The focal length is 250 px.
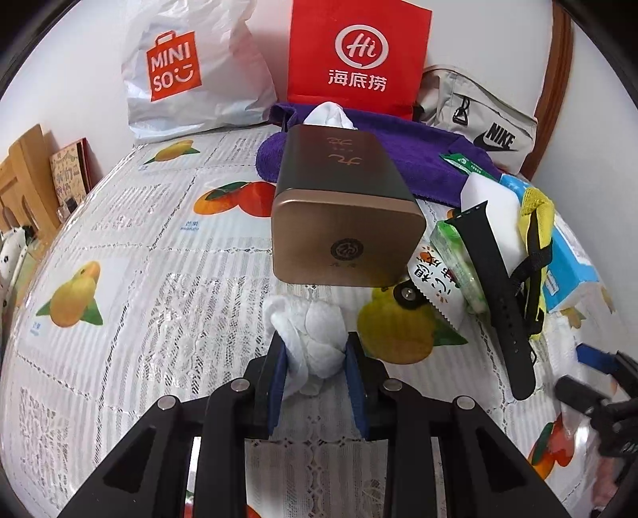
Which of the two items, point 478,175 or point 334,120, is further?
point 334,120

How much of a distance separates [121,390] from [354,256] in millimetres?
157

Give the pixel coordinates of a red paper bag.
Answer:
(359, 60)

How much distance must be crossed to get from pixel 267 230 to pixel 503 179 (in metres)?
0.268

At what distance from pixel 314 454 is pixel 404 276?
0.411 feet

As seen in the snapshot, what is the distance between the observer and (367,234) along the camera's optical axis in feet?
0.407

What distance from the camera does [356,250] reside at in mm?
133

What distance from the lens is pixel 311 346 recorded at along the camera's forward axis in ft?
0.361

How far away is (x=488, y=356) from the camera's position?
131 millimetres

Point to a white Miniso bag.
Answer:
(188, 72)

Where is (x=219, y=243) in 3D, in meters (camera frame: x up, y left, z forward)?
(0.025, 0.070, 0.169)

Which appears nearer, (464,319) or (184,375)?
(184,375)

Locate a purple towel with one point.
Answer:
[419,159]

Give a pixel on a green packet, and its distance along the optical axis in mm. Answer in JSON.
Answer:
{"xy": [459, 259], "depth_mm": 153}

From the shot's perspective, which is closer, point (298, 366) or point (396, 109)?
point (298, 366)

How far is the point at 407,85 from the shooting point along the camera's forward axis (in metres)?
0.303

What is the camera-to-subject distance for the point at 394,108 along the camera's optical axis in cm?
34.0

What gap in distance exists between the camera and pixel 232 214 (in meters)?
0.190

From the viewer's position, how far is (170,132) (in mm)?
288

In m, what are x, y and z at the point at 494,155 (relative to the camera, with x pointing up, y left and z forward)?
(0.259, -0.382, 0.370)

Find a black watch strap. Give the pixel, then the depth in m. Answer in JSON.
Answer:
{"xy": [495, 279], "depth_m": 0.122}

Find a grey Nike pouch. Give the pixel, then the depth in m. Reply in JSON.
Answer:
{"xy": [487, 124], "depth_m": 0.325}

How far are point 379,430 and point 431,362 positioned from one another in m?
0.083
